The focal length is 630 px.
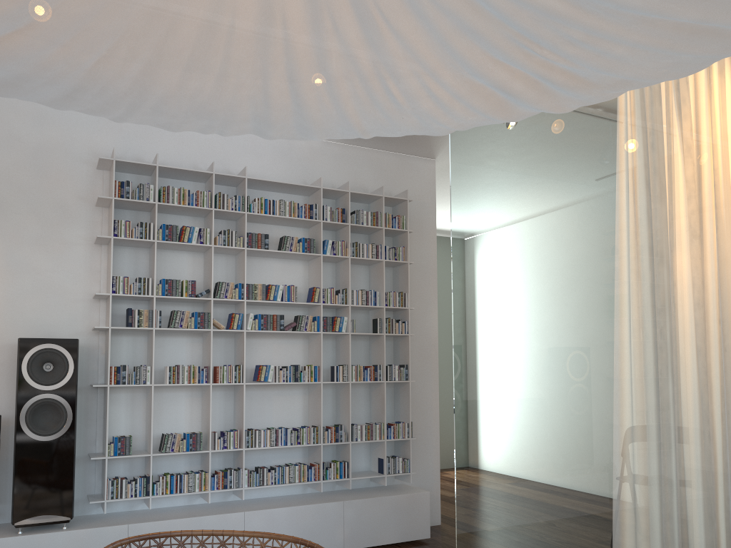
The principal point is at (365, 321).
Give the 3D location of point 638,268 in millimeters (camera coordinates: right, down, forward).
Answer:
(657, -127, 1520)

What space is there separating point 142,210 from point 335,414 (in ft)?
6.03

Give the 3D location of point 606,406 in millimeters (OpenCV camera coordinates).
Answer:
(609, 215, 1594)

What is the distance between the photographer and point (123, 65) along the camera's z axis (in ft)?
2.03

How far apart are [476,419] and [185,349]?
241cm

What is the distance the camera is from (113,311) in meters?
3.78

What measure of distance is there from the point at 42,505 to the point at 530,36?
3.46 meters

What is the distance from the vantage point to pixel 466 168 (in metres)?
2.16

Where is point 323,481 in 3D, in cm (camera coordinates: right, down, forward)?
(-27, 104, 407)

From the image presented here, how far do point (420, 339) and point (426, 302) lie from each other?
0.28m

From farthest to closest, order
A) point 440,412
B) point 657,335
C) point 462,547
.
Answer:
point 440,412, point 462,547, point 657,335

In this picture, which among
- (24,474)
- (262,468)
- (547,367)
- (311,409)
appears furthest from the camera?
(311,409)

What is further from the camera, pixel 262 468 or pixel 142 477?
pixel 262 468

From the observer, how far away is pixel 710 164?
1.36 m

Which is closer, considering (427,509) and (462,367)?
(462,367)

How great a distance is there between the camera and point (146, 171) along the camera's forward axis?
3.85m

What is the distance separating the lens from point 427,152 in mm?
4755

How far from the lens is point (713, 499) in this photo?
1333 millimetres

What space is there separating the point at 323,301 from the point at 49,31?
363 centimetres

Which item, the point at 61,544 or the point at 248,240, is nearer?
the point at 61,544

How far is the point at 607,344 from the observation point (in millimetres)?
1596

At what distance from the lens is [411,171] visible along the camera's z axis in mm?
4819

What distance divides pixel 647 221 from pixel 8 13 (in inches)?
54.1
